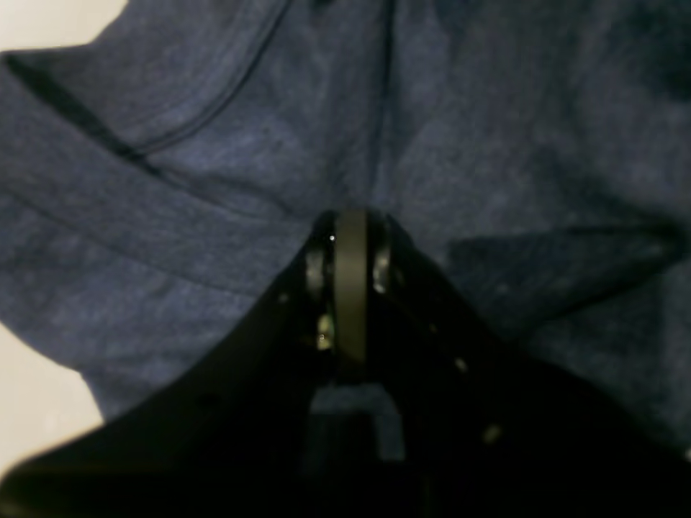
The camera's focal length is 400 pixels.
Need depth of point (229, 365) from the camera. That's 2.6 inches.
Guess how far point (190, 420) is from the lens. Estimated at 2.1 inches.
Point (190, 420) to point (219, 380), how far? Around 0.3 inches, point to point.
